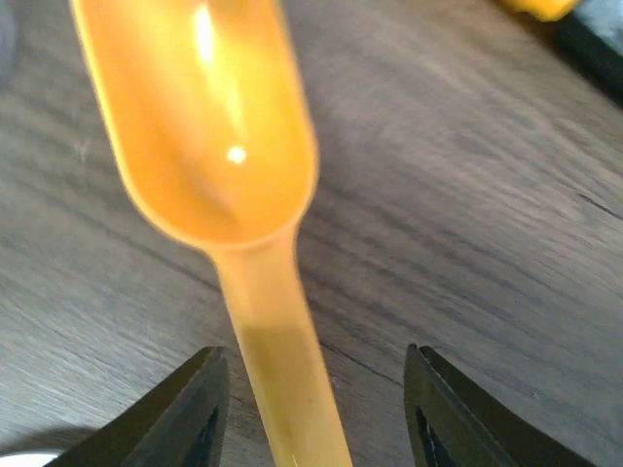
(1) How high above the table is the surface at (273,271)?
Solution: around 1.7 cm
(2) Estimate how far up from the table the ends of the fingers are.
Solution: around 5.3 cm
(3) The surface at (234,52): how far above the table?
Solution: around 1.8 cm
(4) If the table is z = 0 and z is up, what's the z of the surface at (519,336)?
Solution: around 0.0 cm
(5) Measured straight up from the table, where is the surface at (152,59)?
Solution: around 1.7 cm
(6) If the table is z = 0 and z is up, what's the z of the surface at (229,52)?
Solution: around 1.7 cm
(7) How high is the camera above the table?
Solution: around 15.1 cm
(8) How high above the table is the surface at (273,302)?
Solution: around 1.5 cm
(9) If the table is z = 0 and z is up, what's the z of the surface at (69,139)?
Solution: around 0.0 cm
